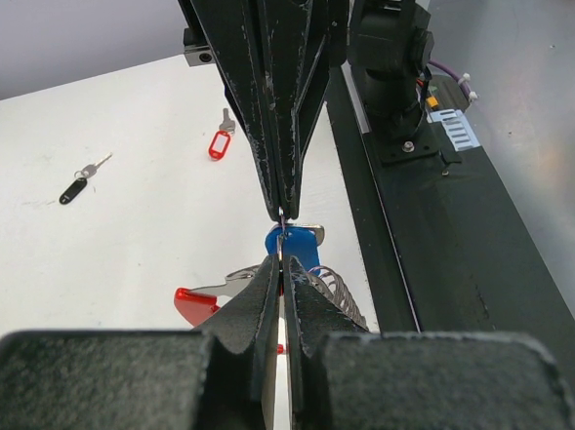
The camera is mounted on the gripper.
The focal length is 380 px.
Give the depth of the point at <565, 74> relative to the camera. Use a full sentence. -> The distance between the lens and the point at <565, 74> is 48.8 centimetres.
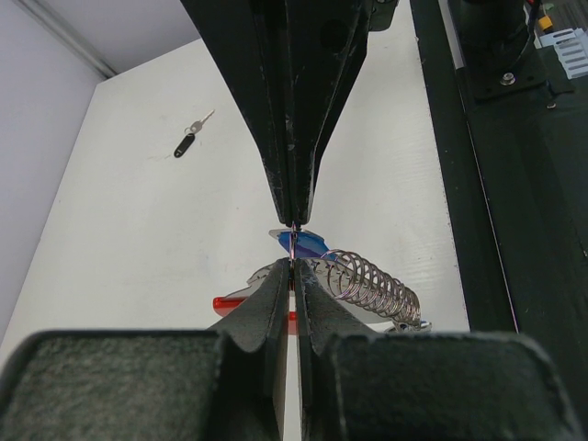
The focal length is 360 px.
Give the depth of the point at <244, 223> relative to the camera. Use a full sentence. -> The distance between the lens and the point at <244, 223> is 47.4 centimetres.
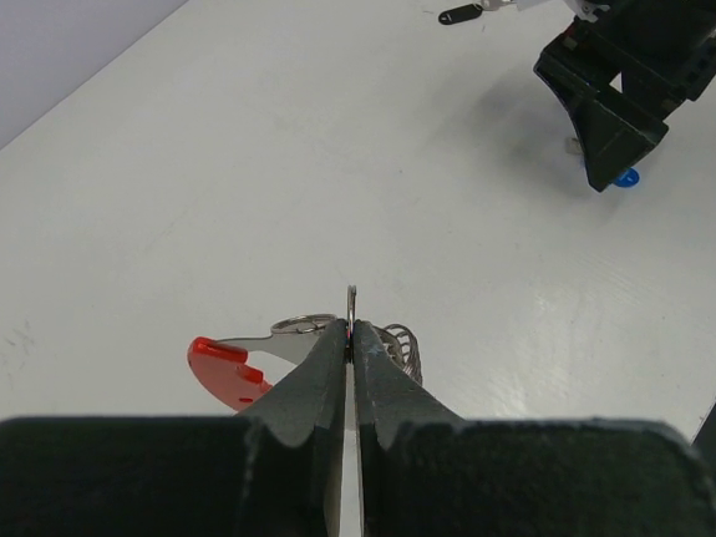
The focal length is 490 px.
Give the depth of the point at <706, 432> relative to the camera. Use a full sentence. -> The distance between the lens and the point at <706, 432> is 32.4 centimetres.
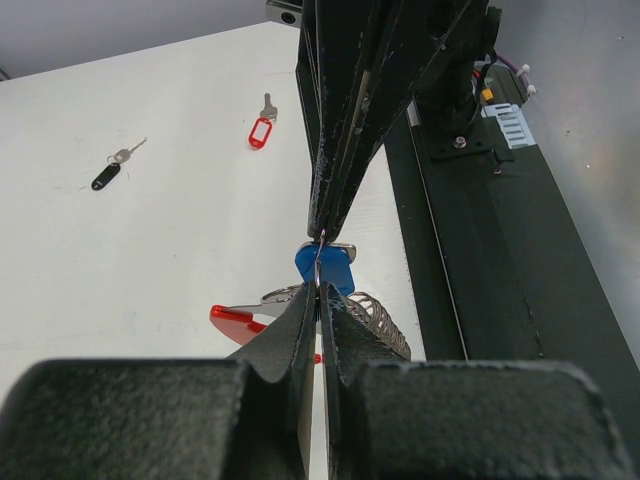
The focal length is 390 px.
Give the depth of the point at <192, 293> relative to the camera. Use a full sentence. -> The distance between the lens and the point at <192, 293> is 42.6 centimetres.
